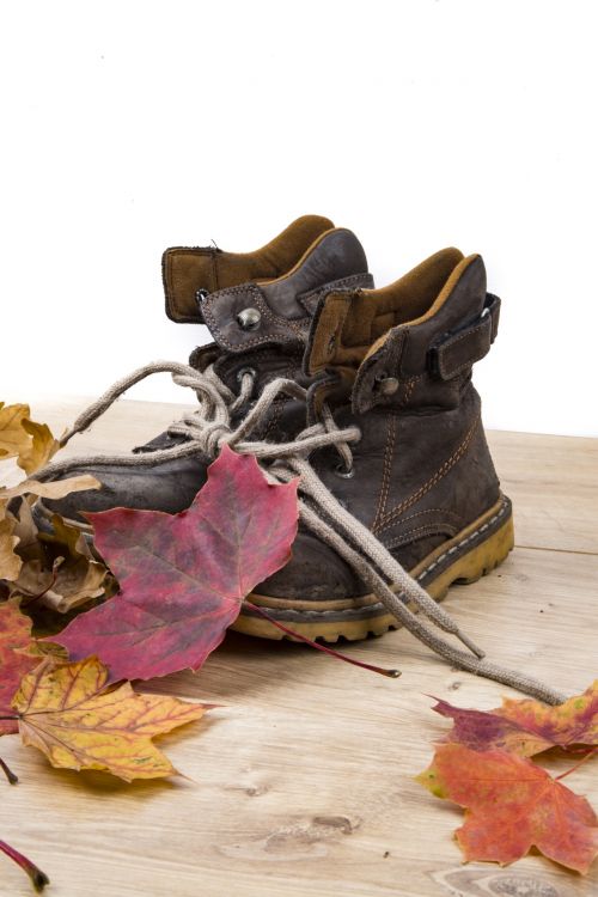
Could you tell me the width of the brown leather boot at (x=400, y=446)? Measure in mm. 70mm
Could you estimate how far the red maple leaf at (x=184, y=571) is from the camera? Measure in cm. 56.5cm
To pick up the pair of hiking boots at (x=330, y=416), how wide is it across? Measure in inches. 7.3in
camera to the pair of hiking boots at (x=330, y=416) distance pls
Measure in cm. 63.1cm
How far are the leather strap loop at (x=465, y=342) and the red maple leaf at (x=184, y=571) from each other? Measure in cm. 14.7cm
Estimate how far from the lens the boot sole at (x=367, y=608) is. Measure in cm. 60.6cm
